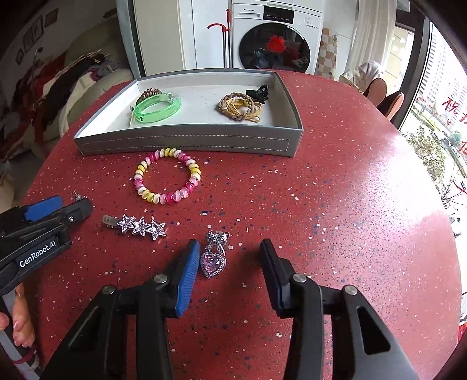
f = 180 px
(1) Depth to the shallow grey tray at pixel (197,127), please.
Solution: 15.8 cm
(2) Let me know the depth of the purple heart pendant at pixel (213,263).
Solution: 11.8 cm
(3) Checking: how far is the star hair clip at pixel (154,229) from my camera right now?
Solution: 13.1 cm
